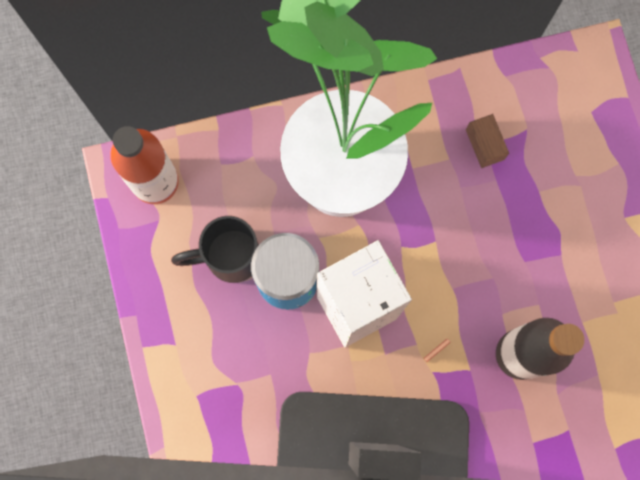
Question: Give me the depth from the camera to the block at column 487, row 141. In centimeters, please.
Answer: 119.9

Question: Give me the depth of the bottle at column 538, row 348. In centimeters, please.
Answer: 101.9

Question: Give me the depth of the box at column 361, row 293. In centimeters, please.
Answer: 99.5

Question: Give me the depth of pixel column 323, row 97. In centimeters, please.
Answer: 111.4

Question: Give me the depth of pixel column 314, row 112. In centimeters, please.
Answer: 111.1

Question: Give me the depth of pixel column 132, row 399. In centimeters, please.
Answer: 201.3

